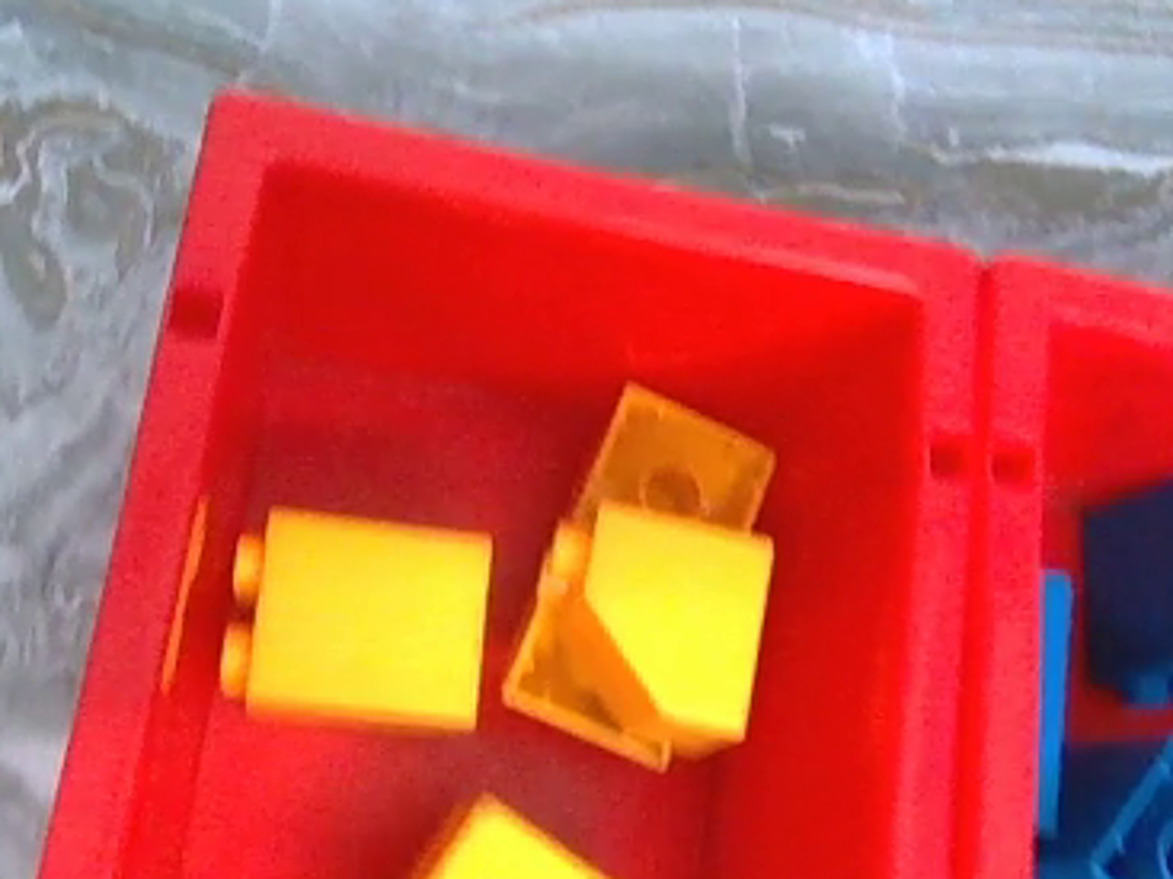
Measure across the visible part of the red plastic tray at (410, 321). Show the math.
True size ≈ 11.8 cm
Edges: (120, 529), (954, 709)
Size in the image = √((954 - 120)² + (709 - 529)²) = 853 px
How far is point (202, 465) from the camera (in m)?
0.169
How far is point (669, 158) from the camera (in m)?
0.279
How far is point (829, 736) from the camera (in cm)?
19.8
